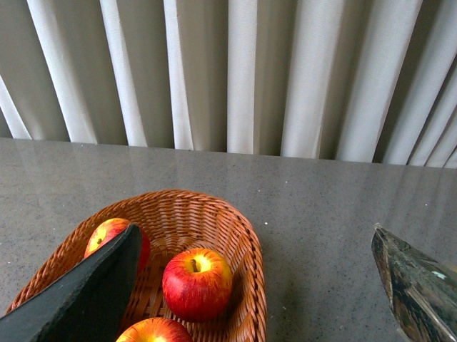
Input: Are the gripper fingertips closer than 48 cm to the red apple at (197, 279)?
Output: Yes
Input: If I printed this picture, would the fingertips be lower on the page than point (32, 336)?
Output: No
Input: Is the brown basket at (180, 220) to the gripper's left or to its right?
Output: Left
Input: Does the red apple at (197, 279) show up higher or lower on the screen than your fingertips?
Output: Lower
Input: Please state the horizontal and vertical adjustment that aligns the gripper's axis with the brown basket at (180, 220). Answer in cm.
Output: Left: 8.1 cm, down: 20.7 cm
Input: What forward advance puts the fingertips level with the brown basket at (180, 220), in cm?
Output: 26.0 cm
